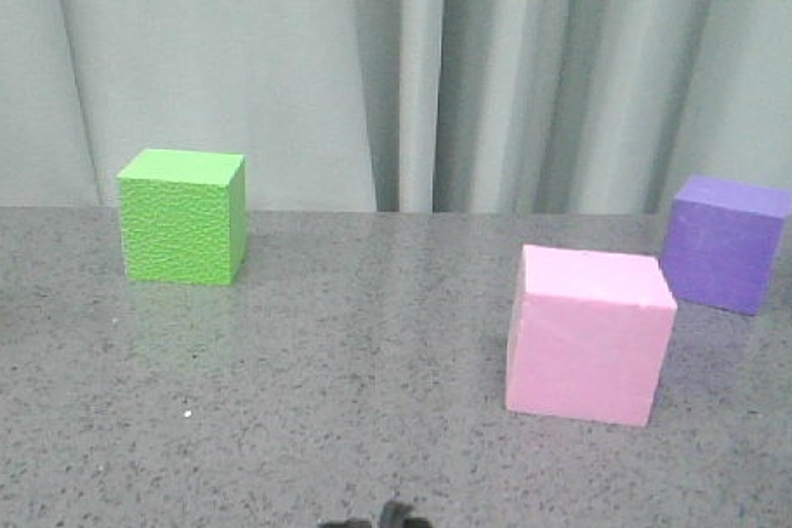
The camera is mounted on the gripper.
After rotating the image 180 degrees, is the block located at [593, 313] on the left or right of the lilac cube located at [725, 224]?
Right
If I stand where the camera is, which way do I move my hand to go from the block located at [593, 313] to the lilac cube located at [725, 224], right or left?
Right
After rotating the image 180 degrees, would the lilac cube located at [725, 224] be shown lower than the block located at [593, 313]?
Yes
